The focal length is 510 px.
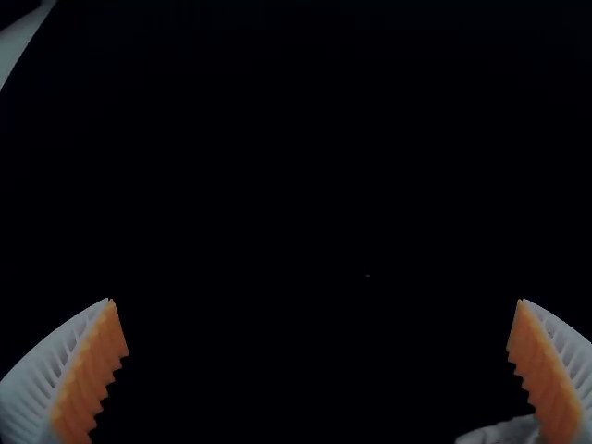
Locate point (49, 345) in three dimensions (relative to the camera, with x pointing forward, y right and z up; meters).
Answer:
(0.096, -0.061, -0.026)

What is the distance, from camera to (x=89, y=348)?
0.10 metres

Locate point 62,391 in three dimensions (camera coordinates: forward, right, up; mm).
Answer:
(88, -54, -33)

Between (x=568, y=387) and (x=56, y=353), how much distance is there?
0.11 metres

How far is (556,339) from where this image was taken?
0.10 m

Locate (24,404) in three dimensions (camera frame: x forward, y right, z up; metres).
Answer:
(0.081, -0.061, -0.036)

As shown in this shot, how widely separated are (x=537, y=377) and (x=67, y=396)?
105 mm

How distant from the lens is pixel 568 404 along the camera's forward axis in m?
0.09

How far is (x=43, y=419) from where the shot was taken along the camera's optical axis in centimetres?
8.1

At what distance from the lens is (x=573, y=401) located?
3.47 inches

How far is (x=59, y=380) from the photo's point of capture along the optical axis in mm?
90

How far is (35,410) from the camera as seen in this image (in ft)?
0.27

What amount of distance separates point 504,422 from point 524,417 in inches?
0.46

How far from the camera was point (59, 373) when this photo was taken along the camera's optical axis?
0.09 metres

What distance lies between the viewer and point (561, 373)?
0.10 metres
